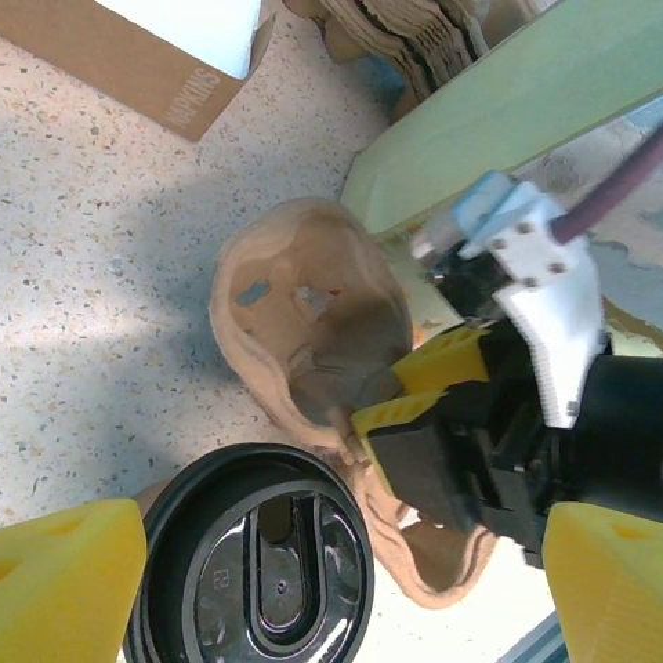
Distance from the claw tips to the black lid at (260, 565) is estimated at 8 cm.
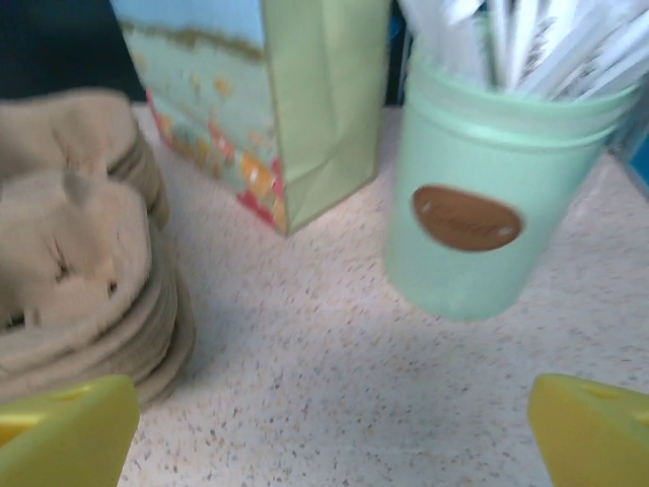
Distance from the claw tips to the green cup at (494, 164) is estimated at 14 cm.
